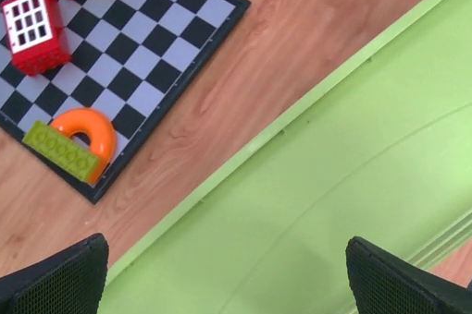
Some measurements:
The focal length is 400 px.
Along the approach direction, how far is the green brick at x=49, y=143 past the fingertips (cm)? Leave out the unit.
25.9

What distance along the pointing axis separates the jaws from the green tub at x=431, y=132 (cm)? Leave out the unit.
5.1

Which direction, left or right, aligns the end effector with the green tub at x=431, y=132?
right

Sideways adjustment for the green brick at x=49, y=143 (cm)? Leave out the unit. Count right as positive.
-21.4

